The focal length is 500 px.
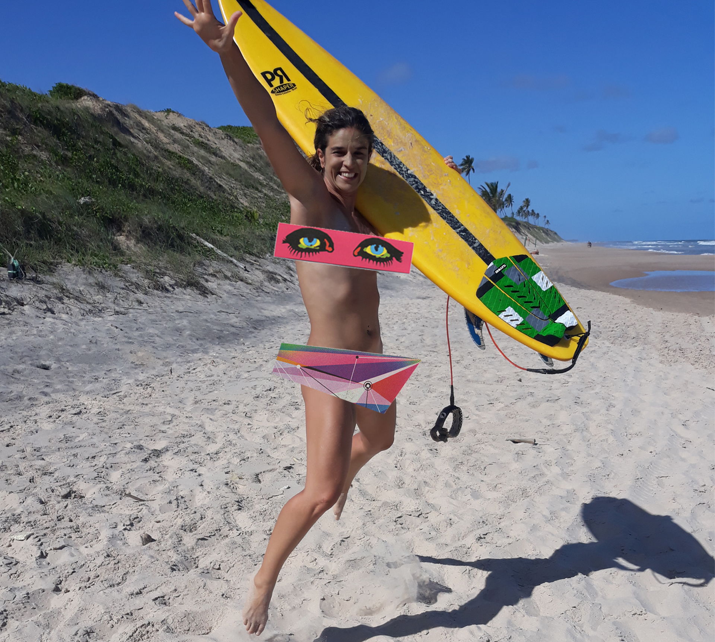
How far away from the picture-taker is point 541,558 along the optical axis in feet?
8.00

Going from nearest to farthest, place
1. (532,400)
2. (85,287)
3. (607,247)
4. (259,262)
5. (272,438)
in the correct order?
(272,438), (532,400), (85,287), (259,262), (607,247)

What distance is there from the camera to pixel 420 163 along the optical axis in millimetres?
2605

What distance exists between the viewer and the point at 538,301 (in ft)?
8.75

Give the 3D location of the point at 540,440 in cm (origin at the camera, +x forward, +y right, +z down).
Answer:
(375, 136, 89)

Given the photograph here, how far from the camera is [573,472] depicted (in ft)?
10.7

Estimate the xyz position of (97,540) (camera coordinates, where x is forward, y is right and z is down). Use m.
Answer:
(2.40, -1.24, 1.04)

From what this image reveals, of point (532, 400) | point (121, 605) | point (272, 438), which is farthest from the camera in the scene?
point (532, 400)

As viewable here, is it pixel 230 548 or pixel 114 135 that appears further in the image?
pixel 114 135

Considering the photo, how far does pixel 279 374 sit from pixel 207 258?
299 inches

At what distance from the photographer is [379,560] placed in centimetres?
238

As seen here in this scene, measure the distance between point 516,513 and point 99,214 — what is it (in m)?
7.72

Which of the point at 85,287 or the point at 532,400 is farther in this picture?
the point at 85,287

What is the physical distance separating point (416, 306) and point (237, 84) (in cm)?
802

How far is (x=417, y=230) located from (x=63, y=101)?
13989mm

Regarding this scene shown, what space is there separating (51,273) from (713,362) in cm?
807

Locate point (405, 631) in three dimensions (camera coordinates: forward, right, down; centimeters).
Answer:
(197, 19, 121)

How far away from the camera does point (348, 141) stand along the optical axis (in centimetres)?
179

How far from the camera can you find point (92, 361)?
506 centimetres

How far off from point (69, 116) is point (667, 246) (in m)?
68.4

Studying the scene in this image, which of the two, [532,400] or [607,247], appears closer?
[532,400]

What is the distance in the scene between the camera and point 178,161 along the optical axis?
15.1 m

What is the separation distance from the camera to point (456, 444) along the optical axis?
12.0 feet
